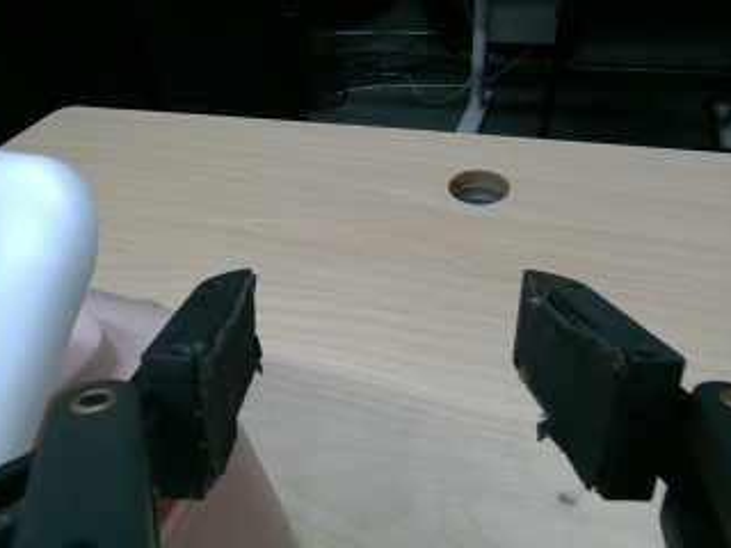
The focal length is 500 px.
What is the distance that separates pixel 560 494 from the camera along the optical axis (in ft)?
0.79

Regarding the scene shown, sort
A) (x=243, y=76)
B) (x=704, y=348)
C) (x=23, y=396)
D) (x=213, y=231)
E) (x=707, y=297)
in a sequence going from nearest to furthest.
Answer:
(x=23, y=396) < (x=704, y=348) < (x=707, y=297) < (x=213, y=231) < (x=243, y=76)

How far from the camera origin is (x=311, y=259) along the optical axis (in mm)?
374

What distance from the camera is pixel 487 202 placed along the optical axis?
0.41 m

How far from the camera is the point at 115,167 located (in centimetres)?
49.8

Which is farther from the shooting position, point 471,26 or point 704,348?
point 471,26

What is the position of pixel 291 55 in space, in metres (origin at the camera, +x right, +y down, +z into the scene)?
(-0.248, -0.728, 1.640)

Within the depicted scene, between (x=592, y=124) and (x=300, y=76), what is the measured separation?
971 millimetres

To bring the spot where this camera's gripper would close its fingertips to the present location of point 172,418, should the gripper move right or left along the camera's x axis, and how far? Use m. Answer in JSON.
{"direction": "left", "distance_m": 0.031}

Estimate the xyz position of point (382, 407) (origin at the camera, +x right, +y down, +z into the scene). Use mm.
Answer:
(9, 75, 281)

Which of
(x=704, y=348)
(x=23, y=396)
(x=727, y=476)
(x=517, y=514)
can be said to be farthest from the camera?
(x=704, y=348)

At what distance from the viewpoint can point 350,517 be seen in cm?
24.0

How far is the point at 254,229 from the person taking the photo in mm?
406

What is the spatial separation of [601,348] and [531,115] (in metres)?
1.77

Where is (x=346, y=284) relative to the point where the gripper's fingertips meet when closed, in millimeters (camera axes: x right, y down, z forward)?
(-18, 1, 239)

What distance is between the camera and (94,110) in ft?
1.99

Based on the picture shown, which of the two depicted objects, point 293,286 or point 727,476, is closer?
point 727,476

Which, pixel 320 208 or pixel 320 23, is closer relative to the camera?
pixel 320 208

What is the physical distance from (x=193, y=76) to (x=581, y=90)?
131.7cm

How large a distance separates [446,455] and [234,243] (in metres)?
0.23

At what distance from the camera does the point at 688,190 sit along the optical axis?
38.8 centimetres

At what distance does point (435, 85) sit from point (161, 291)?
1.73 m

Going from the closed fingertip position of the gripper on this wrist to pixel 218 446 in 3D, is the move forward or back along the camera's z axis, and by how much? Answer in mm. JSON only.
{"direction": "back", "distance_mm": 37}

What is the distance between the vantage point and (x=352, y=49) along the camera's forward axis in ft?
7.24

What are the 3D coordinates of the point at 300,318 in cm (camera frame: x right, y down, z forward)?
(-4.4, 3.0, 33.3)

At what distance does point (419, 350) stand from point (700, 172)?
0.28 meters

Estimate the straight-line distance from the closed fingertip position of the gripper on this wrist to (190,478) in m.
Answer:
0.06
